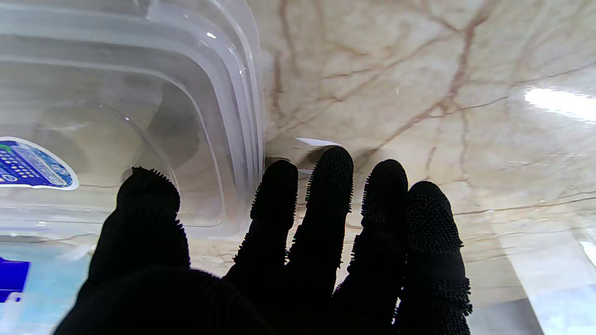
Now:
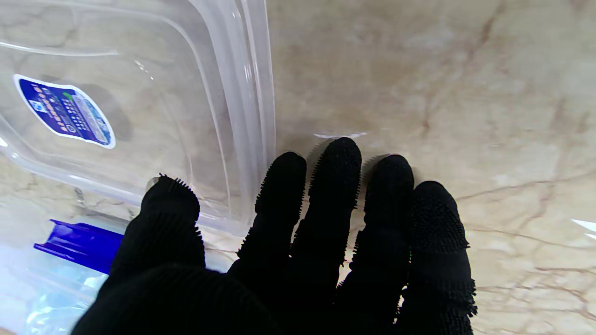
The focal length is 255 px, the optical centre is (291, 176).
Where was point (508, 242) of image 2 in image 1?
hidden
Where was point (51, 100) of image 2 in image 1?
out of view
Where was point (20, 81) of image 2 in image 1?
out of view
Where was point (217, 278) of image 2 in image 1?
on the gripper
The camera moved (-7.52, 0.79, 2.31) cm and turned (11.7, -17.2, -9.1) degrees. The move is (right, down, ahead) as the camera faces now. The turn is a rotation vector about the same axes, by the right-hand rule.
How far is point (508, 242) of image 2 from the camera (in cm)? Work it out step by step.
In image 1: hidden, so can't triangulate
Depth ≈ 11.7 cm
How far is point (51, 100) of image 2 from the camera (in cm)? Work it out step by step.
In image 1: out of view, so can't triangulate
Depth ≈ 16.0 cm
